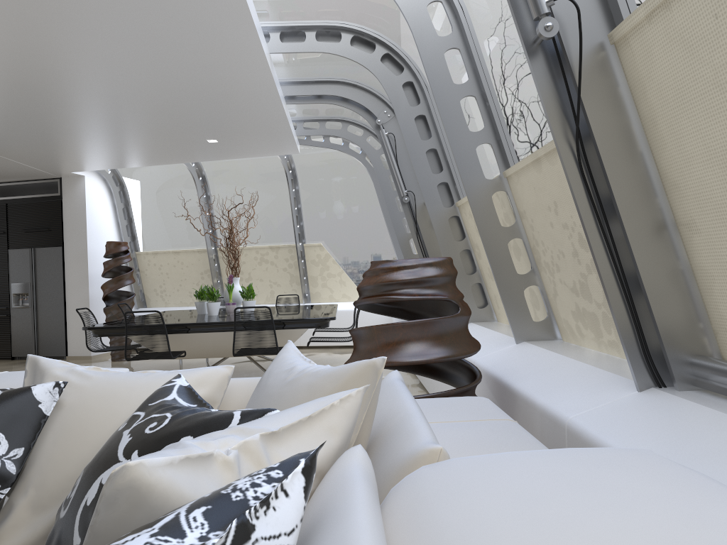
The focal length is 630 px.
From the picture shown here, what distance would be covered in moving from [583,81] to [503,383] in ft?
4.93

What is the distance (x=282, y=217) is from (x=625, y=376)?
8.43 metres

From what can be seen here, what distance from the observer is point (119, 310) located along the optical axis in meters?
9.47

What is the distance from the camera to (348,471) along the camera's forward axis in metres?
0.98

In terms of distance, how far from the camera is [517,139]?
11.4 ft

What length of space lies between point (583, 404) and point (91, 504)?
5.51ft

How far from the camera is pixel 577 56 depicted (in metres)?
2.09

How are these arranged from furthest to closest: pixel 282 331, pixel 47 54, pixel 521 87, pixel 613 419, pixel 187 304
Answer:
1. pixel 187 304
2. pixel 282 331
3. pixel 47 54
4. pixel 521 87
5. pixel 613 419

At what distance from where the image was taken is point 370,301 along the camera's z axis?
289 centimetres

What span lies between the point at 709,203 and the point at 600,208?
1.21 feet

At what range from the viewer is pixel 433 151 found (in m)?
5.34

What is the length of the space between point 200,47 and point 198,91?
1.11m

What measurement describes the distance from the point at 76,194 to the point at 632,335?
9.62 m

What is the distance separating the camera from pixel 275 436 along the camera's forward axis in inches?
39.8

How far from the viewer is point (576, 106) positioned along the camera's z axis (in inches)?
85.8

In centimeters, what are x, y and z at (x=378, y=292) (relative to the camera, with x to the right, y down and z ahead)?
(7, 9, 290)

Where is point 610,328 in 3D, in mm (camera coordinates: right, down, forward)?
(1142, 258, 2915)

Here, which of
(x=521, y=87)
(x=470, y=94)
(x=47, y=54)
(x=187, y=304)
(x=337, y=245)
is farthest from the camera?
(x=187, y=304)

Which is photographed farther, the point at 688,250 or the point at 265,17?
the point at 265,17

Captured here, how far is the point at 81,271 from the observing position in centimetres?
994

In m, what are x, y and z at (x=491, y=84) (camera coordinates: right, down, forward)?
(0.73, -1.08, 3.60)

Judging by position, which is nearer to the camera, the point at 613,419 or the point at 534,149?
the point at 613,419

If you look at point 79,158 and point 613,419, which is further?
point 79,158
